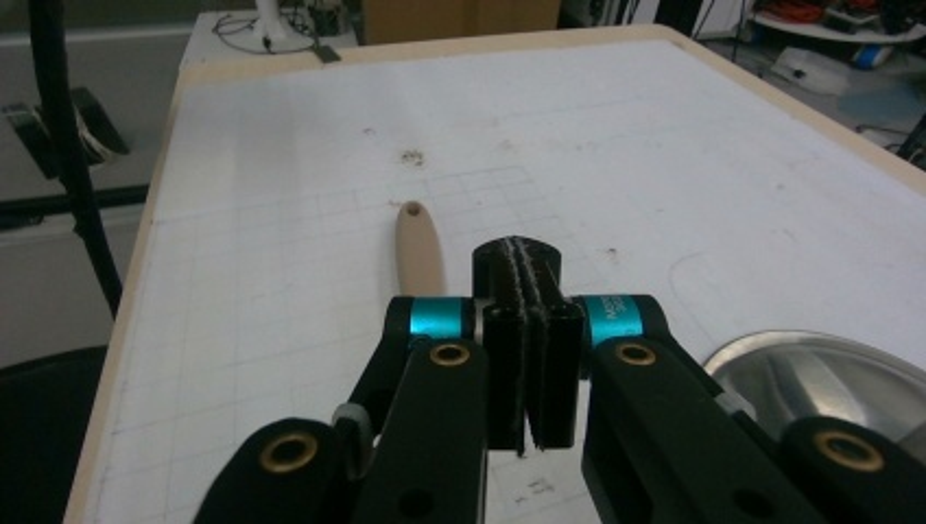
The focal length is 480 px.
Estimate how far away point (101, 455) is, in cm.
18.5
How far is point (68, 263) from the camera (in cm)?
111.0
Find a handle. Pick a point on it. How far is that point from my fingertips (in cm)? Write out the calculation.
Where the fingertips would meet: at (500, 288), depth ≈ 11.2 cm
Handle: at (422, 249), depth ≈ 25.2 cm
Ahead = object depth - fingertip depth = 25.2 - 11.2 = 14.0 cm
Right of the fingertips ≈ -3.0 cm
Down from the fingertips ≈ -1.2 cm
Distance = sqrt(ahead^2 + right^2 + down^2) = sqrt(14.0^2 + (-3.0)^2 + (-1.2)^2) = 14.4 cm
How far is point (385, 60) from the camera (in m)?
0.484
